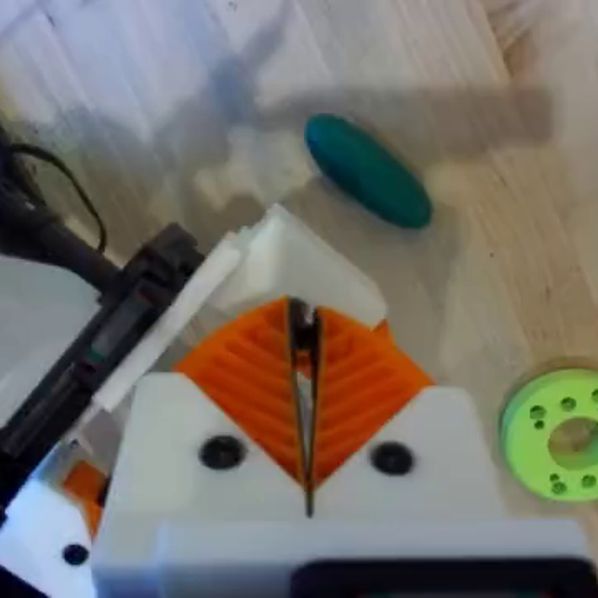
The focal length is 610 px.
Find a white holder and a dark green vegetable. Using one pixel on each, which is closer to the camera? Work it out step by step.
White holder: pixel (291, 266), depth ≈ 20.1 cm
Dark green vegetable: pixel (367, 166), depth ≈ 33.7 cm
Compare the depths: 20.1 < 33.7
Answer: white holder
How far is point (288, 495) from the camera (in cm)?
11.8
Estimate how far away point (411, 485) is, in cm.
12.3
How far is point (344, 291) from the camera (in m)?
0.206
